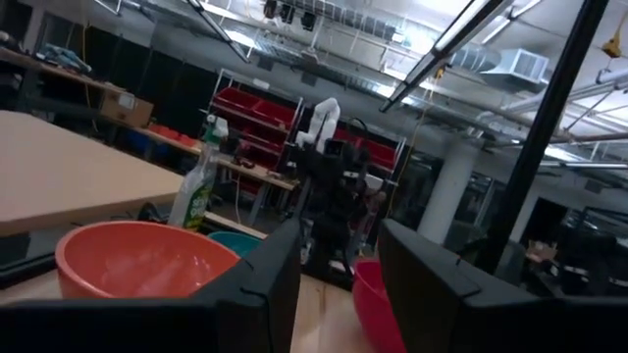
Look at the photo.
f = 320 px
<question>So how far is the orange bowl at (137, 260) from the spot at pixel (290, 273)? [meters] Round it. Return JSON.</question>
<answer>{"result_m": 0.4}</answer>
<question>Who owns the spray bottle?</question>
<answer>I can't tell from the photo who owns it.</answer>
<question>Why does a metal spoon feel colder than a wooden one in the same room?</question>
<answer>Metal conducts heat away from your hand faster than wood does, so it feels colder even at the same temperature.</answer>
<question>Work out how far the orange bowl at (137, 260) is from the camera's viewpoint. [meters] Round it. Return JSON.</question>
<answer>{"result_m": 0.4}</answer>
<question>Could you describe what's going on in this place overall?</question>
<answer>This looks like an indoor workshop or lab with a high ceiling full of exposed ducts, pipes and lights. Bowls and a spray bottle sit near wooden work surfaces in the foreground, with dark gripper fingers reaching into view. Behind them are racks of red bins, a white and black machine and a round white column.</answer>
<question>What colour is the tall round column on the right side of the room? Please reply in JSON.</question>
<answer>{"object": "column", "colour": "white"}</answer>
